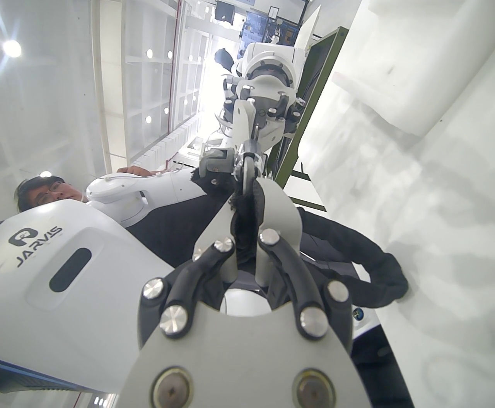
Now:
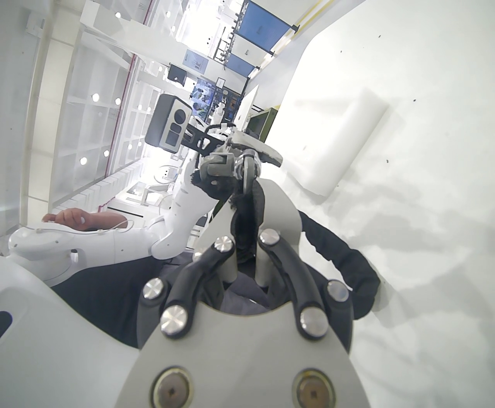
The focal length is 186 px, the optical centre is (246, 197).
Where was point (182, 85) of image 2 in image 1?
[231, 24]
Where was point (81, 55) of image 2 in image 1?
[130, 10]
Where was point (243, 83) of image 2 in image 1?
[300, 8]
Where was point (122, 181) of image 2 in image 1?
[183, 136]
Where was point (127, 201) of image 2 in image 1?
[189, 155]
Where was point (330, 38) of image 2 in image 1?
out of view
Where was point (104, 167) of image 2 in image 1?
[166, 124]
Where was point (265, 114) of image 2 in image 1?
[331, 38]
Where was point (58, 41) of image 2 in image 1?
[107, 1]
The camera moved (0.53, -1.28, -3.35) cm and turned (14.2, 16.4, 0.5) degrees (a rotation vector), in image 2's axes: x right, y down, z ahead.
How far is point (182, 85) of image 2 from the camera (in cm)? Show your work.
Match in image 1: (231, 24)
Lens distortion: too large to triangulate
Depth by eye ≈ 490.4 cm
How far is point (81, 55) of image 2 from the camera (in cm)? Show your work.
Match in image 1: (130, 10)
Lens distortion: too large to triangulate
Depth by eye ≈ 329.2 cm
